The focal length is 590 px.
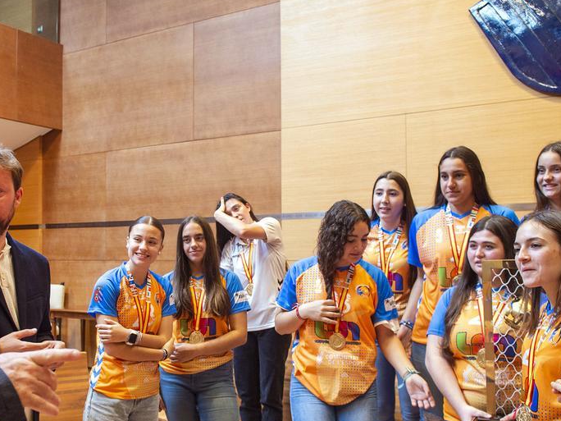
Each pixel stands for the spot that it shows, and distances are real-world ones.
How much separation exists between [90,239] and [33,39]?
85.3 inches

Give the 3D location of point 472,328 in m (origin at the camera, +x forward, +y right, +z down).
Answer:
(2.17, 0.67, 0.42)

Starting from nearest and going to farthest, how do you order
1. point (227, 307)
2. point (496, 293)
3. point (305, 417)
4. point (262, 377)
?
point (496, 293)
point (305, 417)
point (227, 307)
point (262, 377)

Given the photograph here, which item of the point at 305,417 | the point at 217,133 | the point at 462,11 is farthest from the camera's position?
the point at 217,133

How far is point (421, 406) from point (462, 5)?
296cm

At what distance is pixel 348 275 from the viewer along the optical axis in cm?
258

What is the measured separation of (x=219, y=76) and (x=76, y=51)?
6.31 feet

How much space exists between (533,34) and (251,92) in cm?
212

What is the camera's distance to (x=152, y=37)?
5665 millimetres

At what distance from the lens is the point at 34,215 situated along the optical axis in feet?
21.0

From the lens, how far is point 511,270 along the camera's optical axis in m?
2.00

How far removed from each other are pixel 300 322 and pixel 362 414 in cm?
44

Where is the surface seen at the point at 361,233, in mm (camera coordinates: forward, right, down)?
(2506, 328, 98)

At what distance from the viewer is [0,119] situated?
5793 mm

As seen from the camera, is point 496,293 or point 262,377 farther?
point 262,377

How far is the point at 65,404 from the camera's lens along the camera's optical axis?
3.36 metres

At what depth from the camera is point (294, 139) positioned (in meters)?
4.80

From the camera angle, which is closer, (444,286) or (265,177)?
(444,286)

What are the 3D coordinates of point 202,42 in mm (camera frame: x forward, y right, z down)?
(5384, -706, -1507)

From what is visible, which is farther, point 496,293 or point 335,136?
point 335,136

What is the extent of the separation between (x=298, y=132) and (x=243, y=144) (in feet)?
1.82

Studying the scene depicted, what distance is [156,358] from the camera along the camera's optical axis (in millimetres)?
2445

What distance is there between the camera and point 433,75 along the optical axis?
4.28 metres
